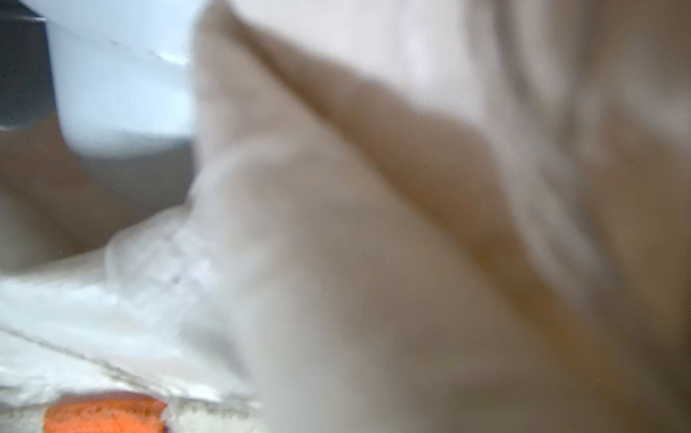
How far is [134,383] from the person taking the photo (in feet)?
0.444

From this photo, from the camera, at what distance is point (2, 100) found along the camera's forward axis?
11.9cm

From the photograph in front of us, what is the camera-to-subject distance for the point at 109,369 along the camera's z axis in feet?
0.438

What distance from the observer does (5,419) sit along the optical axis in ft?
0.507

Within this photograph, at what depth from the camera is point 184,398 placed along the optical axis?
137 mm

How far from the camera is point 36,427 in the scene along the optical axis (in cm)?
15.3

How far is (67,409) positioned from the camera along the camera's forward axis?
5.88 inches
